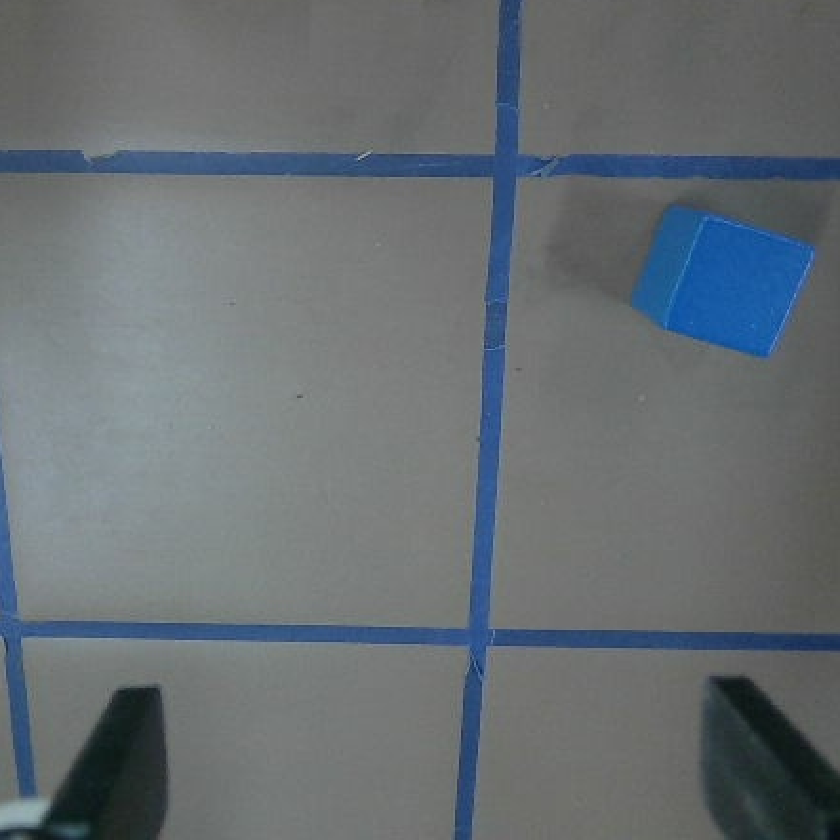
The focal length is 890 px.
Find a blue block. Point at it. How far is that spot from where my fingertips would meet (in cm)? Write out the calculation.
Where the fingertips would meet: at (427, 701), depth ≈ 16.0 cm
Blue block: at (720, 282), depth ≈ 35.8 cm
Ahead = object depth − fingertip depth = 35.8 − 16.0 = 19.8 cm
Right of the fingertips ≈ 13.3 cm
Down from the fingertips ≈ -9.8 cm
Total distance = √(ahead² + right² + down²) = √(19.8² + 13.3² + (-9.8)²) = 25.8 cm
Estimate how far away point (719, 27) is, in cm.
37.9
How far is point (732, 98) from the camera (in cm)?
38.7
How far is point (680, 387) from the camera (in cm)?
42.3
